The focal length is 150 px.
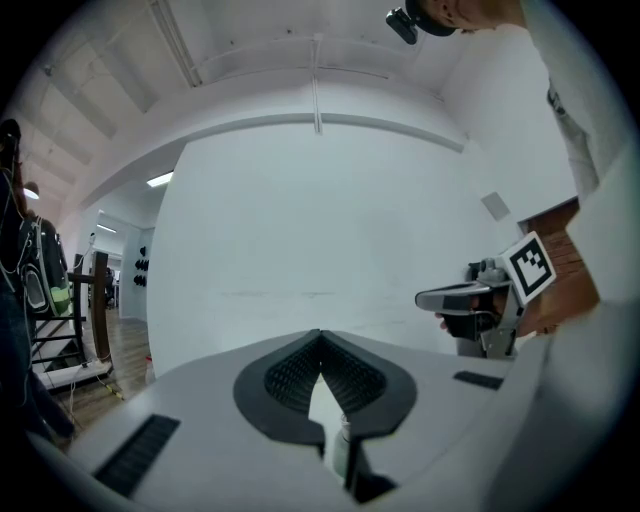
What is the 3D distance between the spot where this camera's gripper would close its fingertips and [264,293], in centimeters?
59.4

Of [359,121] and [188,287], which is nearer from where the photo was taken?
[188,287]

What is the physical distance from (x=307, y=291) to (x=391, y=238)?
0.474 metres

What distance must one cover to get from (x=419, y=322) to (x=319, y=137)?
1.198 metres

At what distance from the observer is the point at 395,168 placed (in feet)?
2.569

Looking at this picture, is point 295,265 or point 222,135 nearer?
point 295,265

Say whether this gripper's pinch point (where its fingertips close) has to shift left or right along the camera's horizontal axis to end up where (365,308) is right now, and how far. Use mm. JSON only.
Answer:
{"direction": "right", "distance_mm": 191}

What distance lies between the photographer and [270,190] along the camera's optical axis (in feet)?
2.386

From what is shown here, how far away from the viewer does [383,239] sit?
0.696 meters

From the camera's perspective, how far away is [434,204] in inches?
29.48

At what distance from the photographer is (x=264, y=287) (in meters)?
0.640

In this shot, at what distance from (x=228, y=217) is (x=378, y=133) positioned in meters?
1.107

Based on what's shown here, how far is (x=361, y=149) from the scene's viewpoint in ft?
2.626

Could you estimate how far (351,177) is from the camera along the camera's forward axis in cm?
75.5

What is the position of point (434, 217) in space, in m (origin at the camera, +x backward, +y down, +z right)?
(-0.733, -0.226, 0.653)

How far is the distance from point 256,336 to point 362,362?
0.685 metres

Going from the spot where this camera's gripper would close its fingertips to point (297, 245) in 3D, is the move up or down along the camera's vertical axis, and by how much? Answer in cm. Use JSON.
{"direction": "up", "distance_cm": 10.4}

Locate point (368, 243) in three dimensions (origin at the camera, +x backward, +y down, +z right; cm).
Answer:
(-69.0, -6.2, 22.5)

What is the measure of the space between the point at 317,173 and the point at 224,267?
2.218 feet

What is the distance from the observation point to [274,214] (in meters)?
0.703

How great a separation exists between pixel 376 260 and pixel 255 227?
23.43 inches

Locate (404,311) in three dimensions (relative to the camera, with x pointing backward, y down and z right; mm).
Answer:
(-637, 259, 396)

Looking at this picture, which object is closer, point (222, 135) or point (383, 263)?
point (383, 263)

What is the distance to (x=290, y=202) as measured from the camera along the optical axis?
28.22 inches

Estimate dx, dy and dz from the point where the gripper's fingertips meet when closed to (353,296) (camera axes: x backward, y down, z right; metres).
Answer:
(-0.534, 0.122, 0.137)
